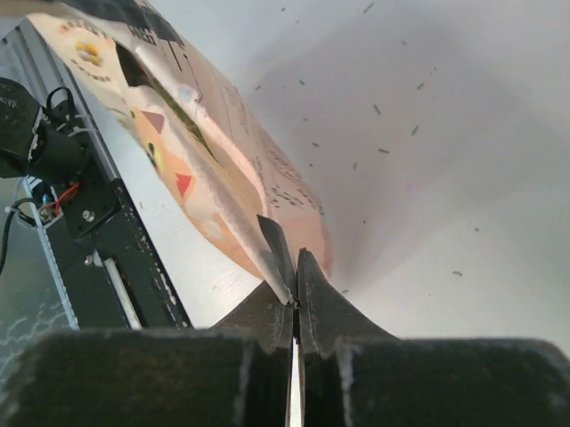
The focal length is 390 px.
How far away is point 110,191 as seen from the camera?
47.0cm

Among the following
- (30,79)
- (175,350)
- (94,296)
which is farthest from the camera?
(30,79)

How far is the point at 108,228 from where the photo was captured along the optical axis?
46.5 centimetres

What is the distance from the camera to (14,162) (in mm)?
401

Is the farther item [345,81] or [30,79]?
[30,79]

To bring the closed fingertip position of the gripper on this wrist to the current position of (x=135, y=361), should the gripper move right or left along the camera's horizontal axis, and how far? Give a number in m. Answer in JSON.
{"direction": "left", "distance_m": 0.018}

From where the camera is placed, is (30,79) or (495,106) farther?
(30,79)

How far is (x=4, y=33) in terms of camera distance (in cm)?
63.2

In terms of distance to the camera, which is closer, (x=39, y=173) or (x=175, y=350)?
(x=175, y=350)

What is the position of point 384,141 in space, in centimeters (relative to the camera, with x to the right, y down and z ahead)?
(9.9, -7.1, 37.8)

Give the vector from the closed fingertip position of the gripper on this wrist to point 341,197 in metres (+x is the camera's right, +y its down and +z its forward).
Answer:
(0.051, -0.033, 0.230)

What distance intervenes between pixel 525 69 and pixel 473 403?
41.1cm

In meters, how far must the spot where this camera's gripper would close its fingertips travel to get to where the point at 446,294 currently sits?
0.23

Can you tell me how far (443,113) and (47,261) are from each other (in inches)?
19.21

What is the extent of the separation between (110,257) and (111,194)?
7.6 centimetres

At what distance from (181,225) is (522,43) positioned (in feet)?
1.29

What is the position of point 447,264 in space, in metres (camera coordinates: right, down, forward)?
(0.143, 0.045, 0.331)

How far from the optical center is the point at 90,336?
1.35 inches

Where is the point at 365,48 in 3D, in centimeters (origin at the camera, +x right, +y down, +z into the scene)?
(8.8, -17.9, 41.1)

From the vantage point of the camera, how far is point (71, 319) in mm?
448

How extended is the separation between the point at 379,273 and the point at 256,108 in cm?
23.0

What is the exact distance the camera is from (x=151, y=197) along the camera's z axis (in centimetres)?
45.9

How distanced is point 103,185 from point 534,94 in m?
0.47

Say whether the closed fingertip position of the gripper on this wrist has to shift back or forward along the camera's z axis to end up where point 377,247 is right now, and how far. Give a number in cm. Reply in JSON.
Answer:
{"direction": "forward", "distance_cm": 20.6}

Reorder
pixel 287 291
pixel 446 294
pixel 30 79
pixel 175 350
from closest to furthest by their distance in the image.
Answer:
pixel 175 350
pixel 287 291
pixel 446 294
pixel 30 79

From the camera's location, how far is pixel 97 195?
0.47 metres

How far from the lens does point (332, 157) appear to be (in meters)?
0.39
